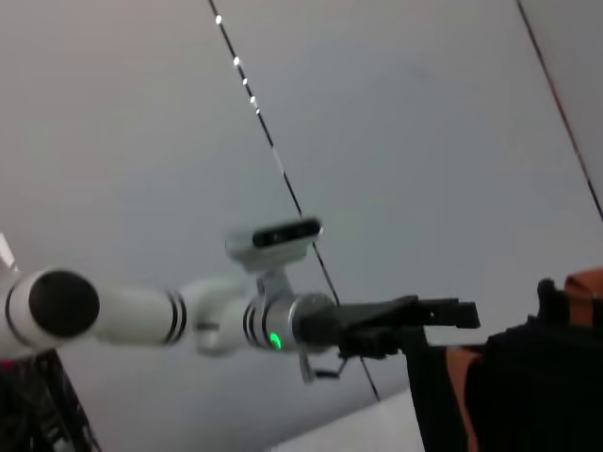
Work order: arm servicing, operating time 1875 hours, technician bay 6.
For this image, is point (354, 20) less than 170 centimeters away from the camera?
yes
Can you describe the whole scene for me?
A white robot arm with dark bands reaches across the view, with a black gripper at its end and a small camera-like device mounted above its wrist. The gripper is at a black fabric item with orange trim on the right. Behind them is a plain grey wall crossed by thin dark lines, and the view is tilted.
i need the depth for the bag located at (528, 386)
Answer in cm. Digits only.
28.4
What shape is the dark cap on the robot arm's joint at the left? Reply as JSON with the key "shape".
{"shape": "round"}
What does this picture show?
It shows a white robot arm with a black gripper reaching to a black and orange fabric item in front of a grey wall.
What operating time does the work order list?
1875 hours
